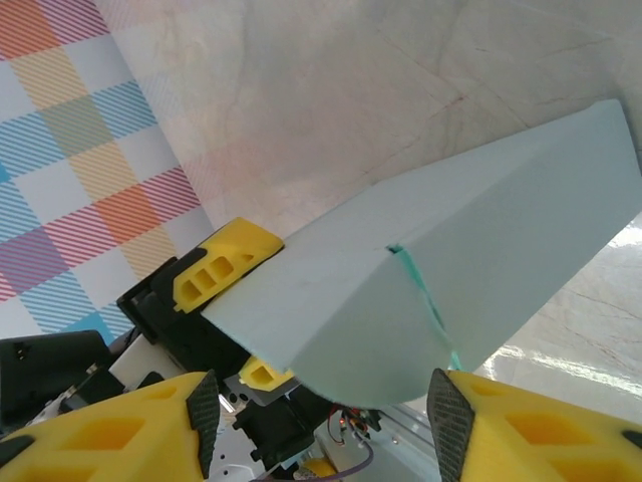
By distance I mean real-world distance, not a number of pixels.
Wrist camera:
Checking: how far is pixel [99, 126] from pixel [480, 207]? Looks like 77.2 cm.
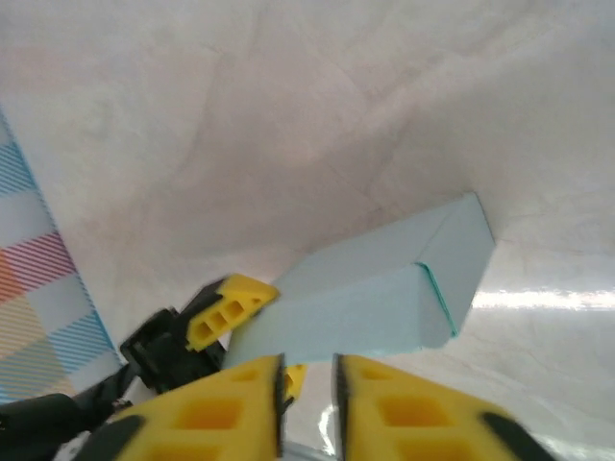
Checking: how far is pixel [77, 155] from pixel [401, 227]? Looks like 48.9 cm.
